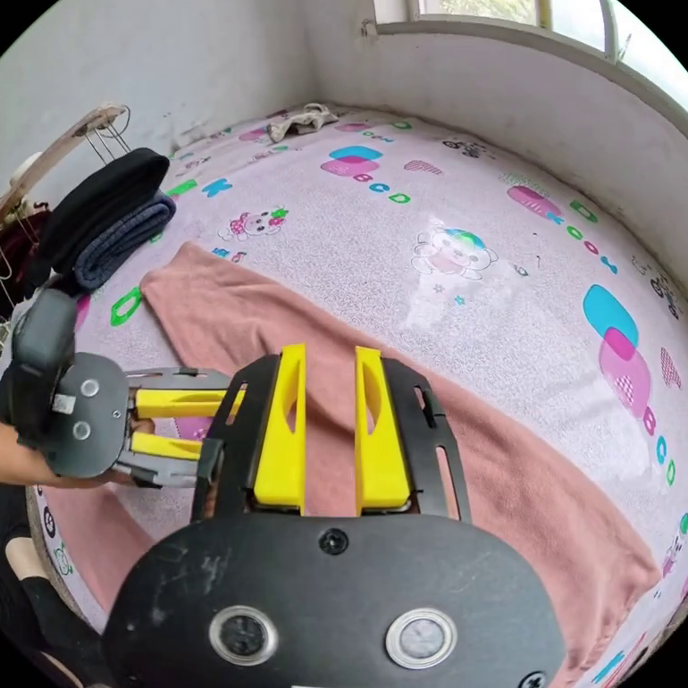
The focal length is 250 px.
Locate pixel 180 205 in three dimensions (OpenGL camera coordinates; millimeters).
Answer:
(-388, 334, -471)

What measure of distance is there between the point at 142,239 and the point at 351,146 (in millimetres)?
581

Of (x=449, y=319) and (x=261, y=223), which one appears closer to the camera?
(x=449, y=319)

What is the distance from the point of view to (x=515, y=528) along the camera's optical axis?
0.546 feet

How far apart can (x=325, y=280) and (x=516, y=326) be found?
0.255m

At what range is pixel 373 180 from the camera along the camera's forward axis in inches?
18.00

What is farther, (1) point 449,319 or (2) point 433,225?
(2) point 433,225

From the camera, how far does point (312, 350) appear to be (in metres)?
0.272

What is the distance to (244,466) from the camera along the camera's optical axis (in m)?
0.063

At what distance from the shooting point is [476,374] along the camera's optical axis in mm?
249

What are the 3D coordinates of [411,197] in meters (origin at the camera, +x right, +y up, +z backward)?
(0.129, 0.274, -0.418)

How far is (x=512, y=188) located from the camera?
0.444 m

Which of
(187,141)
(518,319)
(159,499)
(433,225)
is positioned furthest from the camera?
(187,141)

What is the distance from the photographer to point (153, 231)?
0.402m

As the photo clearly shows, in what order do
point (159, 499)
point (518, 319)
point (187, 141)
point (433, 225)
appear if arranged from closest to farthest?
point (159, 499) → point (518, 319) → point (433, 225) → point (187, 141)

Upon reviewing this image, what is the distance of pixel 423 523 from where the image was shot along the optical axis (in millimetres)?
47

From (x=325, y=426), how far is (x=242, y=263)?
271 mm

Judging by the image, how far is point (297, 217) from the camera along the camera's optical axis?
0.397 m

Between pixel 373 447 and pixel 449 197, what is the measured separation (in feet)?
1.660

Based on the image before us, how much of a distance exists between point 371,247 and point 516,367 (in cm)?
25.1

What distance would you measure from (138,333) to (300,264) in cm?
26.9

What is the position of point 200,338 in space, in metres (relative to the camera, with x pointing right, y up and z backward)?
(-0.182, 0.008, -0.287)

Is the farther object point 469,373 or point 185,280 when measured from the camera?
point 185,280
